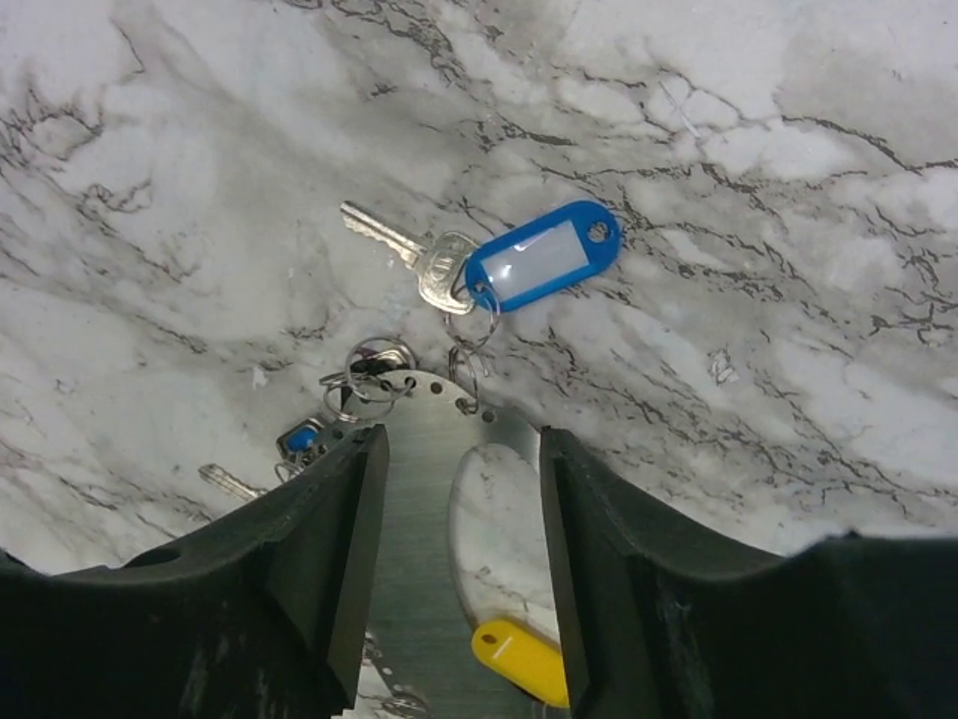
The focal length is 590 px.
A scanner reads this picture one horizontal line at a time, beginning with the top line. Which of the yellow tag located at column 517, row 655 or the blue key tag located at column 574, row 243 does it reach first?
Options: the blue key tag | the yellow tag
the blue key tag
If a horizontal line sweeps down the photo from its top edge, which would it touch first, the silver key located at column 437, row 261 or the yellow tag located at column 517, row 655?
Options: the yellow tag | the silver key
the silver key
